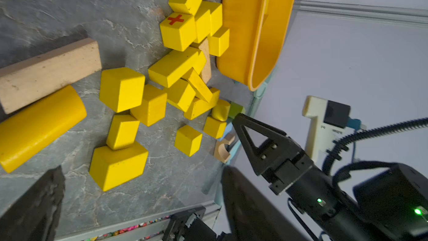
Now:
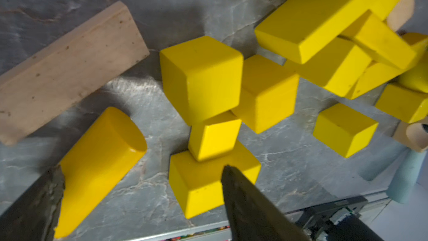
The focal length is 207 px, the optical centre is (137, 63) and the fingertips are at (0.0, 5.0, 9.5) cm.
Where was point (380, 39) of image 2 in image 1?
[198, 83]
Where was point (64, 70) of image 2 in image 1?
[58, 67]
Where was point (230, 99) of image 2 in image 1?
[138, 99]
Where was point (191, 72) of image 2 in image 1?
[121, 79]
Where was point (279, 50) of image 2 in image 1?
[159, 80]
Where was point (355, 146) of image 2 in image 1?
[193, 148]
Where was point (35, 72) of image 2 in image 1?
[43, 65]
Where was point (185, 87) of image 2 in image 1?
[118, 88]
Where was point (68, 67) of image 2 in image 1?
[60, 66]
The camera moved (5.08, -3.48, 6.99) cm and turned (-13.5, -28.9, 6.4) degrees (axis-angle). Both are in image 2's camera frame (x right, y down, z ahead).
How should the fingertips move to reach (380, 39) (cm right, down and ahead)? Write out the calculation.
In image 1: (198, 83)
Lens distortion: small
Without the rotation = (198, 83) rotated by (13.5, 28.9, -6.4) degrees = (348, 14)
Disparity in x = 348 - 380 = -32 px
Pixels from centre = 348 - 137 = 211 px
Depth = (focal length * move right - pixels from centre * move ahead) / disparity = (207 * 5.08 - 211 * 6.99) / (-32) = (1051.56 - 1474.89) / (-32) = -423.33 / (-32) = 13.2 cm
Right of the camera ~ 15.6 cm
Down from the camera ~ -1.4 cm
From the fingertips = (right, down, depth) - fingertips = (15.6, -1.4, 13.2) - (0.0, 5.0, 9.5) = (15.6, -6.4, 3.7) cm
If I closed now, would that point be between the fingertips? no
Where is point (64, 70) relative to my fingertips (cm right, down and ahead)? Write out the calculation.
In image 1: (58, 67)
Lens distortion: small
Without the rotation = (58, 67) rotated by (13.5, 28.9, -6.4) degrees = (164, 20)
Disparity in x = 164 - 64 = 100 px
Pixels from centre = 164 - 137 = 27 px
Depth = (focal length * move right - pixels from centre * move ahead) / disparity = (207 * 5.08 - 27 * 6.99) / 100 = (1051.56 - 188.73) / 100 = 862.83 / 100 = 8.6 cm
Right of the camera = (x - centre x) * depth / focal length = (64 - 137) * 8.6 / 207 = -3.0 cm
Down from the camera = (y - centre y) * depth / focal length = (70 - 63) * 8.6 / 207 = 0.3 cm
From the fingertips = (right, down, depth) - fingertips = (-3.0, 0.3, 8.6) - (0.0, 5.0, 9.5) = (-3.0, -4.7, -0.9) cm
If I closed now, would that point be between the fingertips? no
